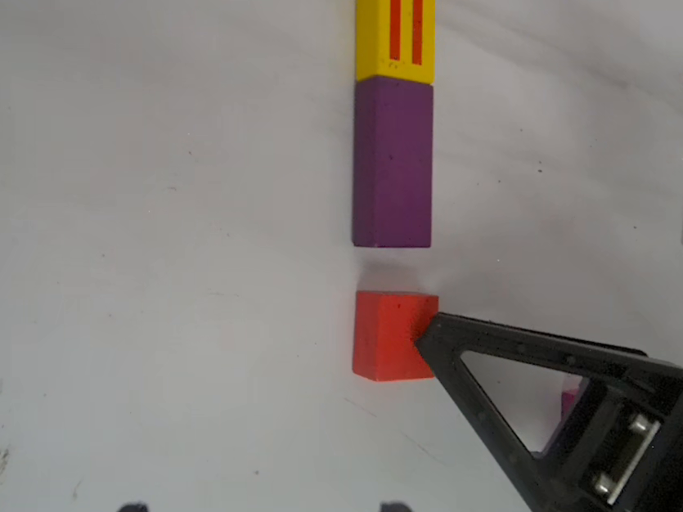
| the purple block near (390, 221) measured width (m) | 0.030 |
